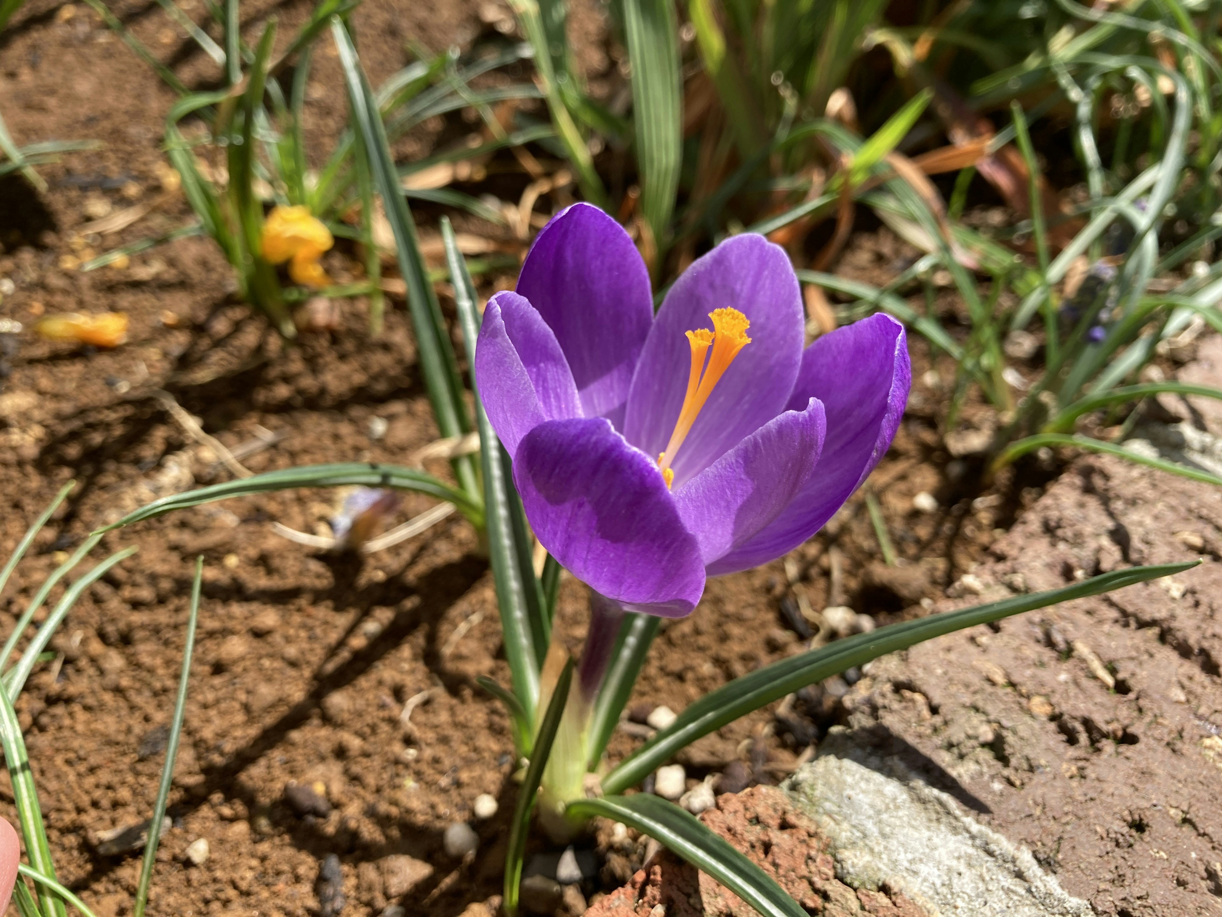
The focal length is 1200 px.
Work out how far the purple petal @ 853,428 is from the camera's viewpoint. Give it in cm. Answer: Approximately 15.4 centimetres.
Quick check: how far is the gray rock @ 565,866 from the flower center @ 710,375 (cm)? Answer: They're about 8.2 centimetres apart.
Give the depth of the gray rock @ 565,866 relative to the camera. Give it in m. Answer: The gray rock @ 565,866 sits about 0.188 metres away.
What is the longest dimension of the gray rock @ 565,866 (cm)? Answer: Roughly 1.2 centimetres.
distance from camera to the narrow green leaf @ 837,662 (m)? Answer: The narrow green leaf @ 837,662 sits about 0.162 metres away.
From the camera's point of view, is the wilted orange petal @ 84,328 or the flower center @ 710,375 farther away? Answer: My answer is the wilted orange petal.
